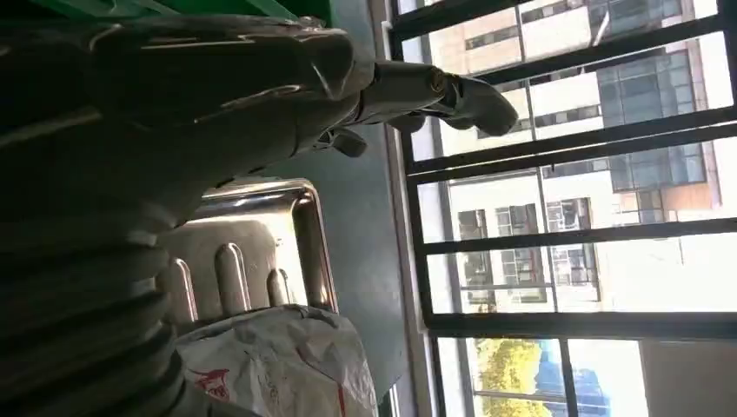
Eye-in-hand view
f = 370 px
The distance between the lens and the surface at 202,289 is 241 mm.
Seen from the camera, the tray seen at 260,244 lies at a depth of 290 mm.
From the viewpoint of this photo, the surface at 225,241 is 263 mm away.
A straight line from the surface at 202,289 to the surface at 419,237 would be 2311 mm long.
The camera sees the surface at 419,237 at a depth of 2511 mm.
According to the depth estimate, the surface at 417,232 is 2509 mm from the camera.
